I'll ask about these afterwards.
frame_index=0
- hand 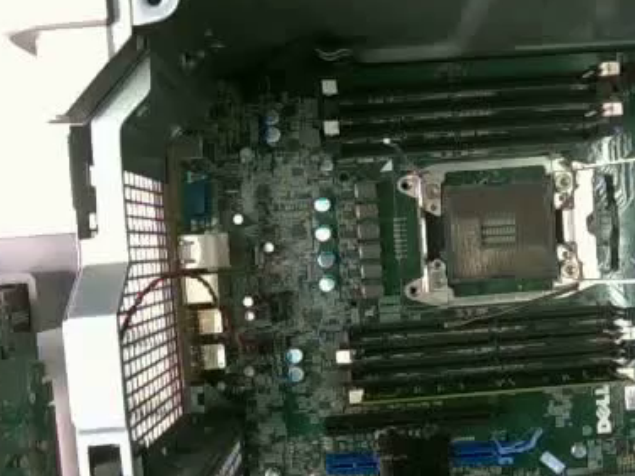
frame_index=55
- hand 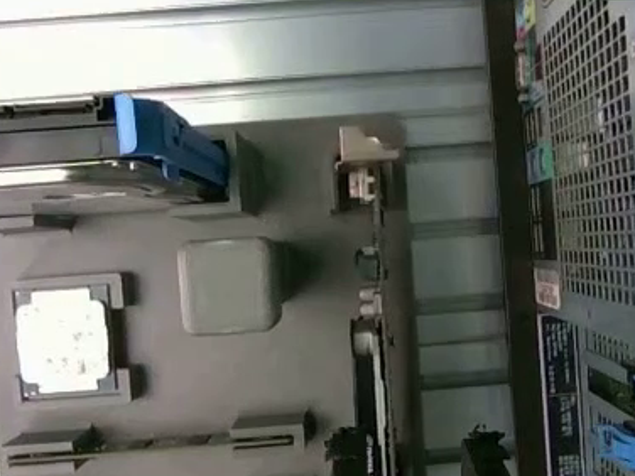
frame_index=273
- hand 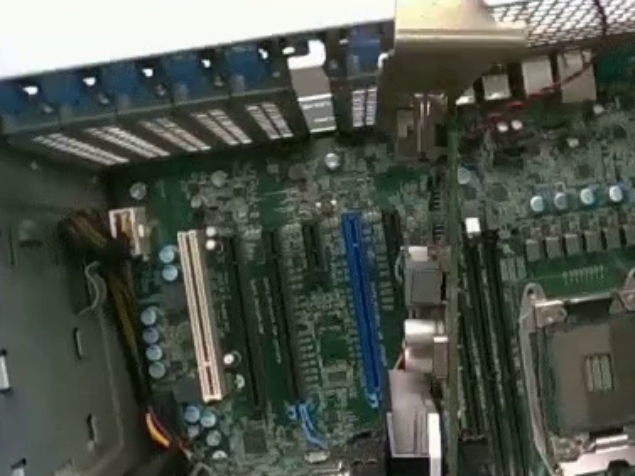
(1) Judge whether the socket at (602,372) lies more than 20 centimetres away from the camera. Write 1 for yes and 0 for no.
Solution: 1
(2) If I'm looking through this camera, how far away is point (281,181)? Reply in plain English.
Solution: Maybe 34.3 centimetres.
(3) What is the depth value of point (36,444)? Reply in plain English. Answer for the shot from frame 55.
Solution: That's 32.2 centimetres.
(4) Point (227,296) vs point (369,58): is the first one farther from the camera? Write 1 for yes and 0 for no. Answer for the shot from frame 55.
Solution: 0
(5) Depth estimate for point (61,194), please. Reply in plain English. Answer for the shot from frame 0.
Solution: The camera is 37.9 centimetres from point (61,194).
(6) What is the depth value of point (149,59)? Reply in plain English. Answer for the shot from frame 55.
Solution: 35.1 centimetres.
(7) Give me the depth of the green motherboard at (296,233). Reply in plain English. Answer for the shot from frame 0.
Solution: 35.0 centimetres, roughly.
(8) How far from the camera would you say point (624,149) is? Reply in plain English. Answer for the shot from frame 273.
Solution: Its depth is about 33.2 centimetres.
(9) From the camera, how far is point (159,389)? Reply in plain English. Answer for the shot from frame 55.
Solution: Its depth is about 34.2 centimetres.
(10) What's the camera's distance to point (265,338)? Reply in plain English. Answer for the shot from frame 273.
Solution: I'd estimate 34.1 centimetres.
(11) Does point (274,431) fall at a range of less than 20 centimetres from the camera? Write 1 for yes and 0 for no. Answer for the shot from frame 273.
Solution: 0
